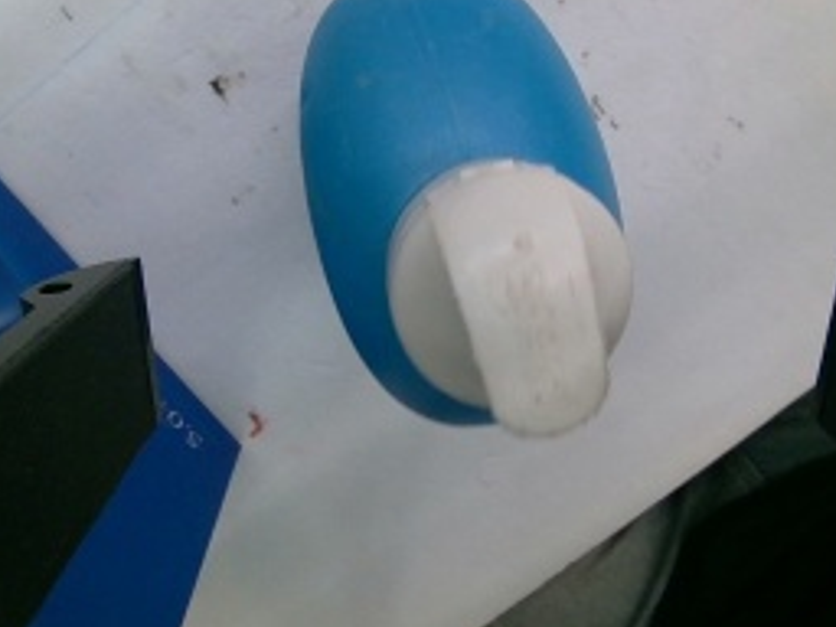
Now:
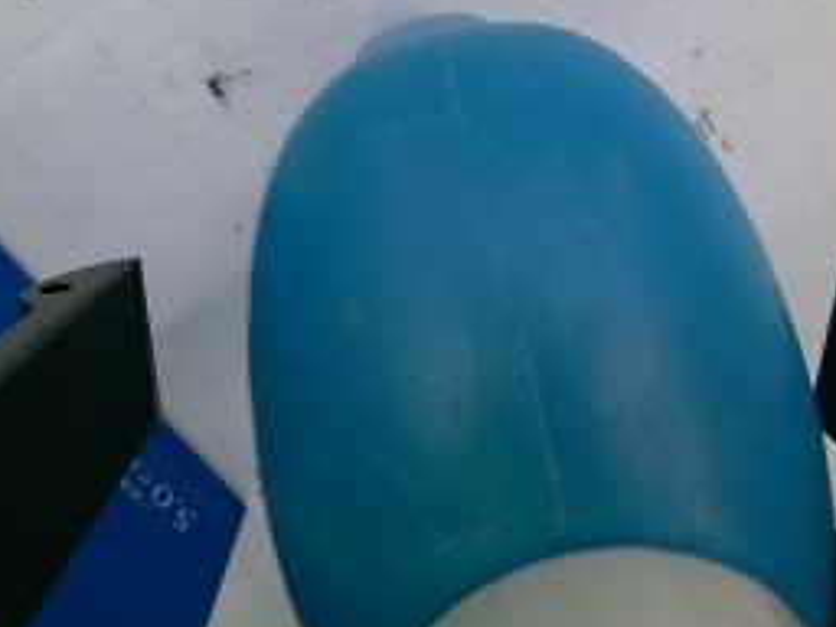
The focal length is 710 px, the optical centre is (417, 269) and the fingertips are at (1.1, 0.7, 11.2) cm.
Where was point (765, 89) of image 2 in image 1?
[638, 80]
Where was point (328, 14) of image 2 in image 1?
[305, 29]
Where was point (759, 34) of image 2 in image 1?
[629, 39]
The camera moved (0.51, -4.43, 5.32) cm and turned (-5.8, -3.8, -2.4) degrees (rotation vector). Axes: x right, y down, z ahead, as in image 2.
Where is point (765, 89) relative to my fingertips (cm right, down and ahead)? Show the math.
Same point in image 1: (638, 80)
Lens distortion: small
Corrected for the turn = (638, 80) rotated by (5.8, 3.8, 2.4) degrees = (709, 6)
Disparity in y = 6 − 89 = -83 px
Pixels from centre = 6 − 269 = -263 px
Depth = (focal length × move down − pixels from centre × move ahead) ÷ disparity = (710 × (-4.43) − (-263) × 5.32) ÷ (-83) = (-3145.3 − (-1399.16)) ÷ (-83) = -1746.14 ÷ (-83) = 21.0 cm
Right of the camera = (x − centre x) × depth ÷ focal length = (765 − 417) × 21.0 ÷ 710 = 10.3 cm
Down from the camera = (y − centre y) × depth ÷ focal length = (89 − 269) × 21.0 ÷ 710 = -5.3 cm
From the fingertips = (right, down, depth) − fingertips = (10.3, -5.3, 21.0) − (1.1, 0.7, 11.2) = (9.2, -6.0, 9.8) cm
If I closed now, would that point be between the fingertips? no
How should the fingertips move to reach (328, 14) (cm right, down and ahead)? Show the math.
Same point in image 1: (305, 29)
Lens distortion: small
Corrected for the turn = (305, 29) rotated by (5.8, 3.8, 2.4) degrees = (361, -56)
Disparity in y = -56 − 14 = -70 px
Pixels from centre = -56 − 269 = -325 px
Depth = (focal length × move down − pixels from centre × move ahead) ÷ disparity = (710 × (-4.43) − (-325) × 5.32) ÷ (-70) = (-3145.3 − (-1729)) ÷ (-70) = -1416.3 ÷ (-70) = 20.2 cm
Right of the camera = (x − centre x) × depth ÷ focal length = (328 − 417) × 20.2 ÷ 710 = -2.5 cm
Down from the camera = (y − centre y) × depth ÷ focal length = (14 − 269) × 20.2 ÷ 710 = -7.3 cm
From the fingertips = (right, down, depth) − fingertips = (-2.5, -7.3, 20.2) − (1.1, 0.7, 11.2) = (-3.6, -8.0, 9.0) cm
If I closed now, would that point be between the fingertips? no
